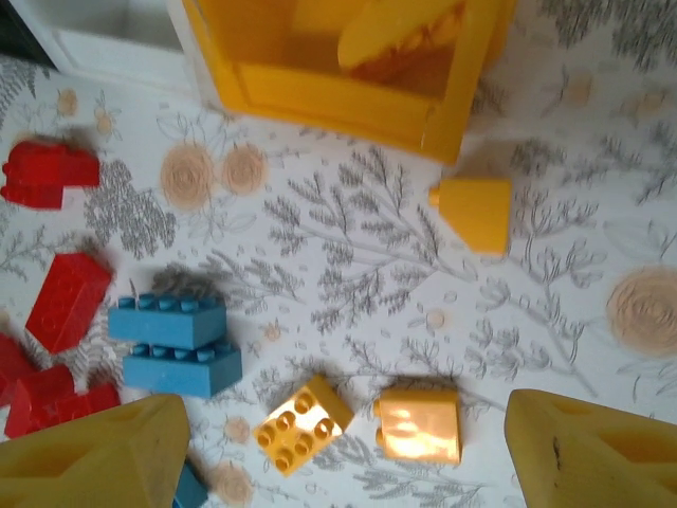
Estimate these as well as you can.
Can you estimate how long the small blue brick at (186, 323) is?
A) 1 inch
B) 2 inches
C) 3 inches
C) 3 inches
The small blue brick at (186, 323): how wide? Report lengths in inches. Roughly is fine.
1 inch
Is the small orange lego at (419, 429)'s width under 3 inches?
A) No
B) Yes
B) Yes
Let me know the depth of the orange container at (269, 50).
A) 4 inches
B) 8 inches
B) 8 inches
